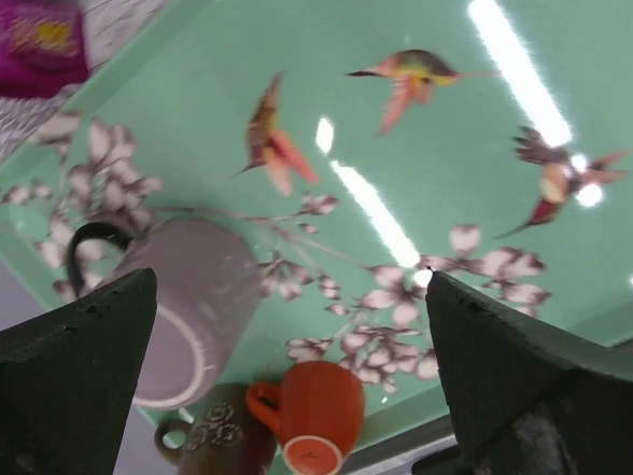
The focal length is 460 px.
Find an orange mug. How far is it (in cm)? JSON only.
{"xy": [313, 420], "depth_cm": 29.4}
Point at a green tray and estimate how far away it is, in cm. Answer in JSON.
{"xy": [610, 41], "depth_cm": 23.2}
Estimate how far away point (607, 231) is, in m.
0.265
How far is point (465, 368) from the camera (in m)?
0.113
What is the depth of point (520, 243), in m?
0.276
